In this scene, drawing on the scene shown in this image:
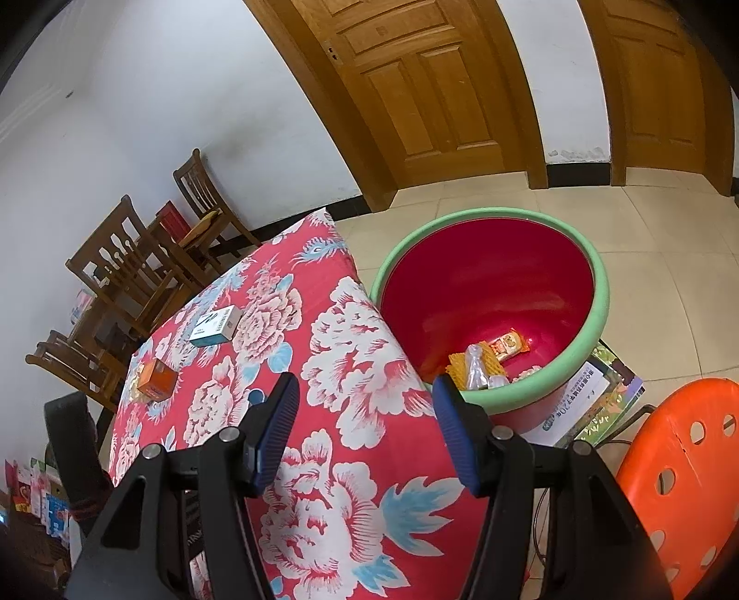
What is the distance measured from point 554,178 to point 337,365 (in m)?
1.358

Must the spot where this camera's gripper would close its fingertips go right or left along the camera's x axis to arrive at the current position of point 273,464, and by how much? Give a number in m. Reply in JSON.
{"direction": "left", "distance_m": 0.031}

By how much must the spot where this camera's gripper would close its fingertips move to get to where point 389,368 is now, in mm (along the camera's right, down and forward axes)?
(16, 11, 84)

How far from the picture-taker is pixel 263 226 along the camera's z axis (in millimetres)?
1951

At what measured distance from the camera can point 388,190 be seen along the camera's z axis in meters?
1.563

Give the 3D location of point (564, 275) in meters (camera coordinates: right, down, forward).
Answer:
(0.231, -0.036, 0.274)

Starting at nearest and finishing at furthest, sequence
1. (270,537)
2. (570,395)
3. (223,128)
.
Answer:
(270,537) → (570,395) → (223,128)

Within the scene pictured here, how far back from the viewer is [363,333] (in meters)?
0.248

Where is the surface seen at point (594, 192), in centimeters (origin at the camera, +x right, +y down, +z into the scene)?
(104.7, -52.5, 91.5)

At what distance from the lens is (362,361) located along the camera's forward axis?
229 mm

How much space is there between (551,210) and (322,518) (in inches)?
50.72

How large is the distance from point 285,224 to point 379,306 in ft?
5.805

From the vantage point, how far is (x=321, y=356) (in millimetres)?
253

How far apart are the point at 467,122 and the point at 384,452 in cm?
150.7

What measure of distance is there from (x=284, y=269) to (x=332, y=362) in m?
0.208

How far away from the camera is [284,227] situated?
74.93 inches

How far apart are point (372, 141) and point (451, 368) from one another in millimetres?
1414

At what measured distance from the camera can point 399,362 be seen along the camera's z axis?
0.215m

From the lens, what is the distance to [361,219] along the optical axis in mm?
1604

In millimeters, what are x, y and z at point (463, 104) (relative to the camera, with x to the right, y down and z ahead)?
(476, -995, 1082)

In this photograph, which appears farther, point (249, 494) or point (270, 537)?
point (270, 537)

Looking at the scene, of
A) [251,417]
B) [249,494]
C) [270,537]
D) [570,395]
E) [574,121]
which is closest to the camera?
[249,494]

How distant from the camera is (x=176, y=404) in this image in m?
0.310

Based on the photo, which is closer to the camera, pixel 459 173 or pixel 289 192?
pixel 459 173

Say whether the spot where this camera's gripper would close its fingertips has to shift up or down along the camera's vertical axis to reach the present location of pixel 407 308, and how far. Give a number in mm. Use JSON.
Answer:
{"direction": "up", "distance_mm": 33}

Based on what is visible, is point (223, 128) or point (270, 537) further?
point (223, 128)

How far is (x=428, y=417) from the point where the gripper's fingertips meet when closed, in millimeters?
71
